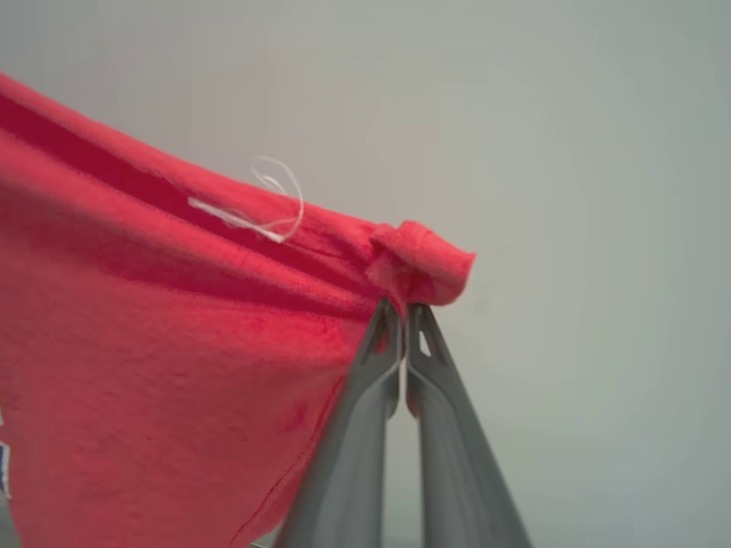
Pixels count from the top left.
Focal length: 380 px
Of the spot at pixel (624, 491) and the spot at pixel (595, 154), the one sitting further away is the spot at pixel (624, 491).
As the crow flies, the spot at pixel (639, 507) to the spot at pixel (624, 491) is 0.031 meters.
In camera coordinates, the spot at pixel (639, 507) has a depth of 0.330 meters.
